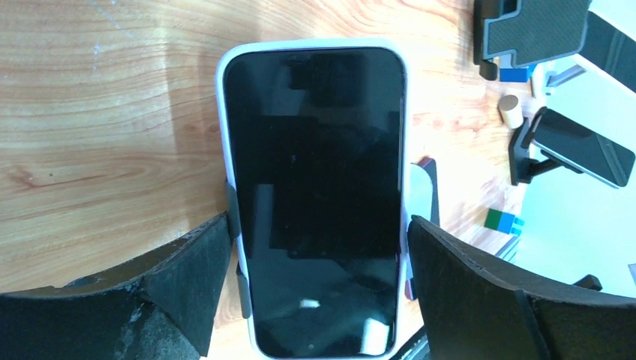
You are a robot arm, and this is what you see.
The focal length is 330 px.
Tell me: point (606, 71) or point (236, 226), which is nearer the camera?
Looks like point (236, 226).

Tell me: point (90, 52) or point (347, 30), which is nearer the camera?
Looks like point (90, 52).

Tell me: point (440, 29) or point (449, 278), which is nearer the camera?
Looks like point (449, 278).

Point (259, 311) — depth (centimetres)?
The depth is 14.9cm.

